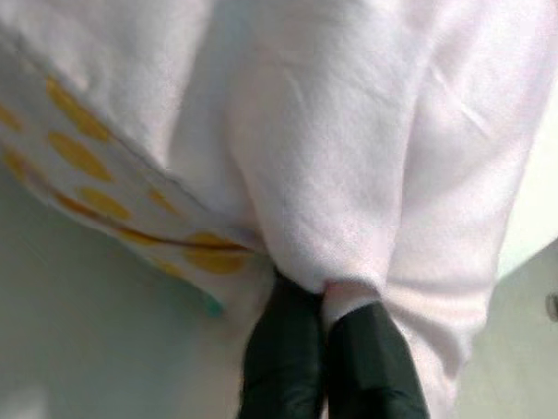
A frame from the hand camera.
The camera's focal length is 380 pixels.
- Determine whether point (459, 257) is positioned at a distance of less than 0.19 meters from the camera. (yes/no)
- yes
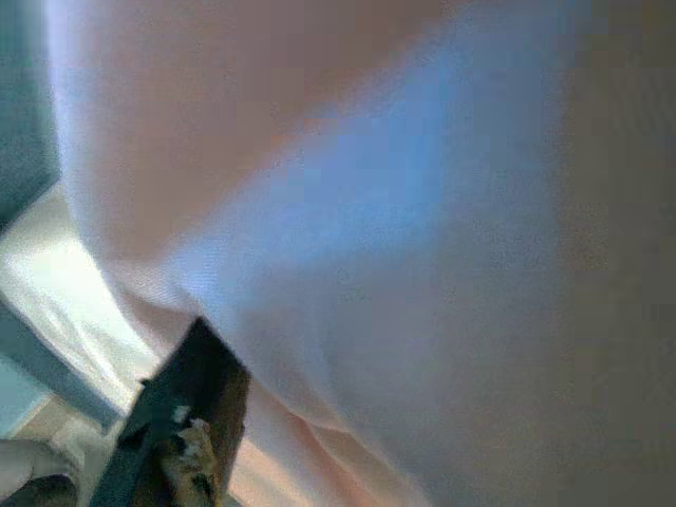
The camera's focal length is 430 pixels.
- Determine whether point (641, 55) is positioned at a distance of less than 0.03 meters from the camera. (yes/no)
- no
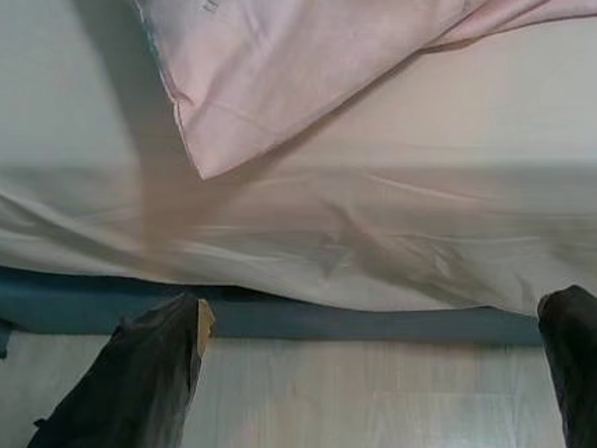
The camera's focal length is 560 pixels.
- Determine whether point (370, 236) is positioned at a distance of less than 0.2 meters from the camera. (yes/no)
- no
